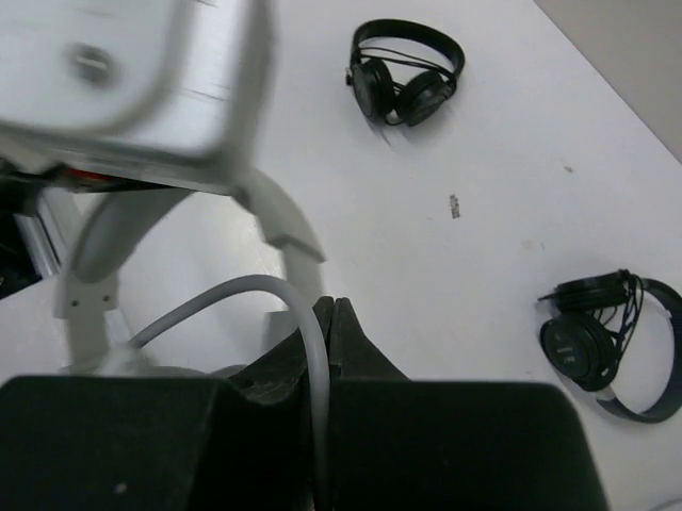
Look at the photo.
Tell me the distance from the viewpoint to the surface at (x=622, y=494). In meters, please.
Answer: Around 0.419 m.
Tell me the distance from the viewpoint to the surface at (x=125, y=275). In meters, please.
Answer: Around 0.450 m.
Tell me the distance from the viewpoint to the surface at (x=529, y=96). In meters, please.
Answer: Around 0.571 m.
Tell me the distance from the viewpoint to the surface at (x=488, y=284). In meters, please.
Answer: Around 0.480 m.
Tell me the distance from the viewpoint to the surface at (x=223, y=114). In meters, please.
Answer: Around 0.066 m.
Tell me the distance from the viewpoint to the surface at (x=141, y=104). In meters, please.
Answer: Around 0.062 m.
